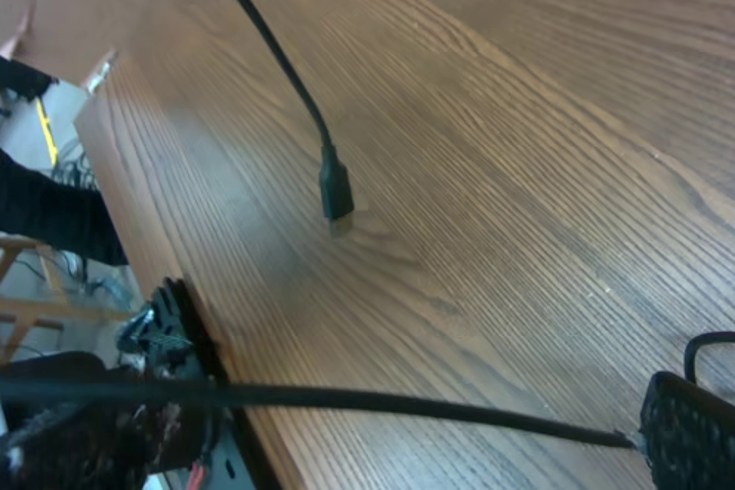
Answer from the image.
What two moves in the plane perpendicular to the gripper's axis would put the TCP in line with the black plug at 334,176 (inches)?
2.7 inches left, 2.7 inches down

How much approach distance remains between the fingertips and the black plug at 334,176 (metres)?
0.329 metres

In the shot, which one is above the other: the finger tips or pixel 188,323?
pixel 188,323

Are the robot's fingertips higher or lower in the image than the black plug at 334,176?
lower

